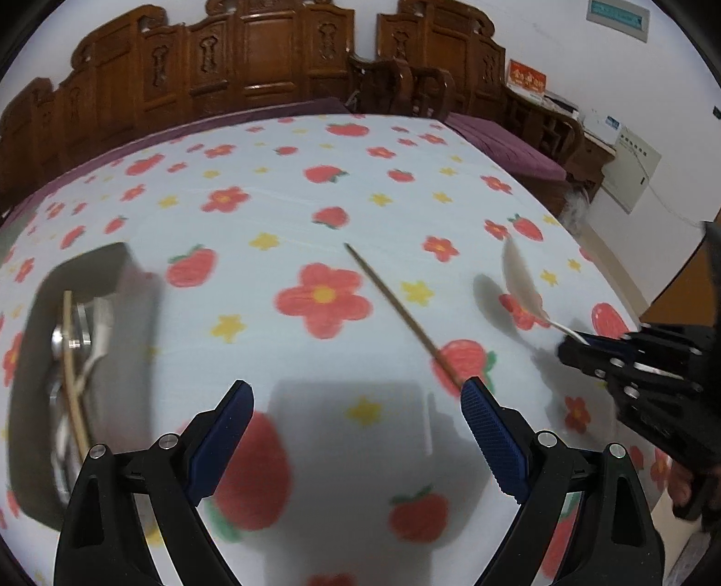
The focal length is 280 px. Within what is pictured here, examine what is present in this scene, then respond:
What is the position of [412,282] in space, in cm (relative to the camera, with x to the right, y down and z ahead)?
(4.3, -0.9, 23.1)

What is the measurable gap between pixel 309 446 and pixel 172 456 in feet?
0.33

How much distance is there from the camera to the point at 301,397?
163mm

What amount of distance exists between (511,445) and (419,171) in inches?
14.70

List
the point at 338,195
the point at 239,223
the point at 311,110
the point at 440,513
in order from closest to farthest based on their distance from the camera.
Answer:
the point at 440,513 < the point at 239,223 < the point at 338,195 < the point at 311,110

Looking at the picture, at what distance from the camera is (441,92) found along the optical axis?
0.60 m

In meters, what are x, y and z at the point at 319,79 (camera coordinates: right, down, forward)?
(-0.163, -0.876, 0.907)

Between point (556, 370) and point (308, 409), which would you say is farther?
point (556, 370)

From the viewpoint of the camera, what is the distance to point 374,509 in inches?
4.87

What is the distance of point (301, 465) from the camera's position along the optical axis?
137 millimetres

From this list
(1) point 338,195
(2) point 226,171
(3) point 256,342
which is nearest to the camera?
(3) point 256,342

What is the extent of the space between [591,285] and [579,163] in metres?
1.28

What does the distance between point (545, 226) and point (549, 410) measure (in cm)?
27.0

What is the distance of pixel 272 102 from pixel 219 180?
0.88 meters

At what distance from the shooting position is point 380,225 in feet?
0.90

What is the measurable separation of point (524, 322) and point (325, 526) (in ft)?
0.71

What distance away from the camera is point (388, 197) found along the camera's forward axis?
31.1 centimetres

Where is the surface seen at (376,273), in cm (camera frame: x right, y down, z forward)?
(1.3, -1.6, 23.3)

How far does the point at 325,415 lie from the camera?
0.517 ft

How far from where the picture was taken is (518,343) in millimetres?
203

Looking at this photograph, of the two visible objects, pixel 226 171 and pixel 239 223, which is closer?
pixel 239 223

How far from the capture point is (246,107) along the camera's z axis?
89.3 cm
